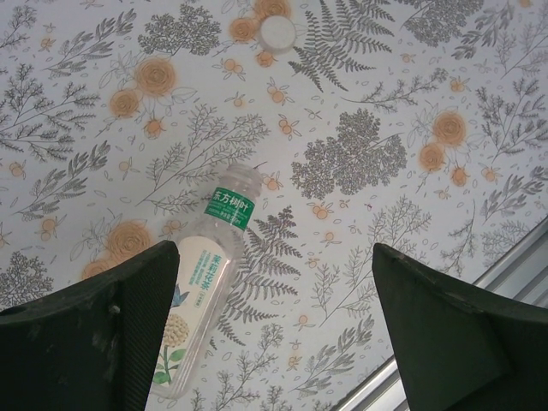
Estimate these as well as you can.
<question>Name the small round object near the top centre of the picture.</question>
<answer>A white bottle cap.</answer>
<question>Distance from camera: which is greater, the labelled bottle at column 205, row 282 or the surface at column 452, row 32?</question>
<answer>The surface at column 452, row 32</answer>
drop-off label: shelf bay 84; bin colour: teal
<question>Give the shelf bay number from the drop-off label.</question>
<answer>Bay 84</answer>
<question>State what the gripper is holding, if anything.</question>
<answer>Nothing; it is open and empty.</answer>
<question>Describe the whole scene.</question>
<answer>A clear plastic bottle with a green and white label lies on a pale surface patterned with grey leaves and orange flowers. A small round white cap sits apart from it near the top of the view. Two dark gripper fingers reach in from the lower left and lower right.</answer>
